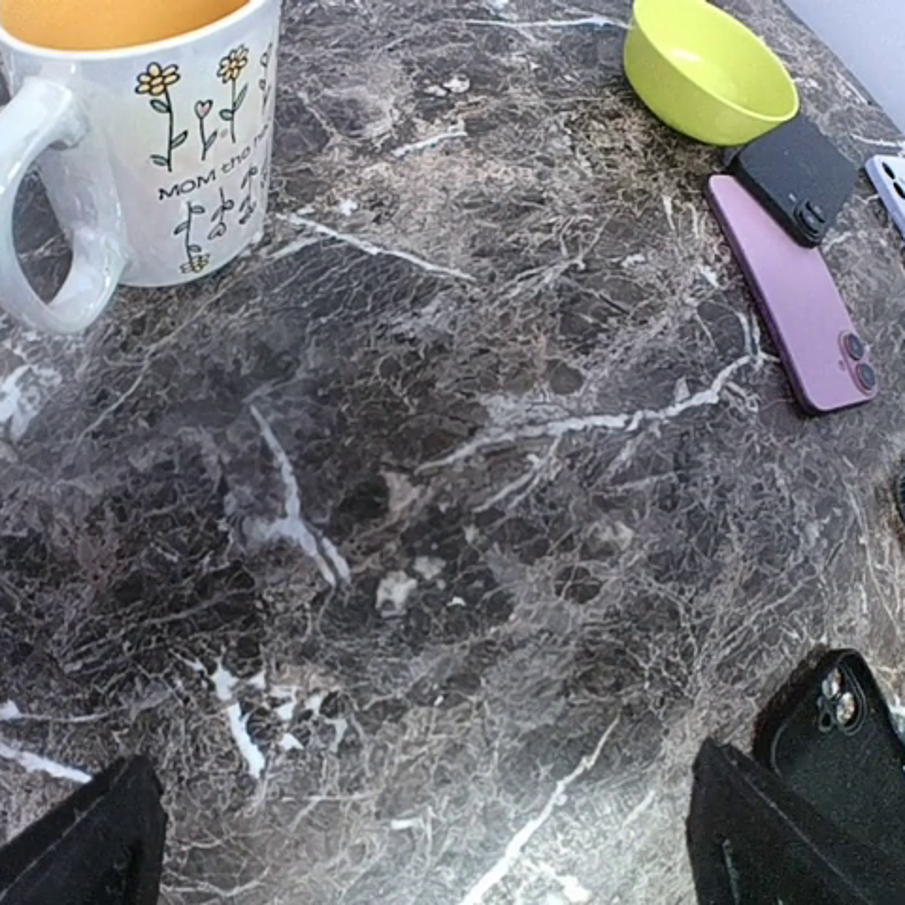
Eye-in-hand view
What is the separation between the fingertips and the purple case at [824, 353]? A rough figure will do.
Answer: approx. 32 centimetres
Give the lateral move that would center the gripper on the mug. A rough figure will do.
Answer: left: 8 centimetres
Determine whether the green bowl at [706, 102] is within 20 centimetres of the end-effector fingertips. Reply YES or NO.
Answer: NO
How far is the mug beyond where the jaws currently end, along the gripper axis? A rough figure will do.
Answer: approx. 11 centimetres
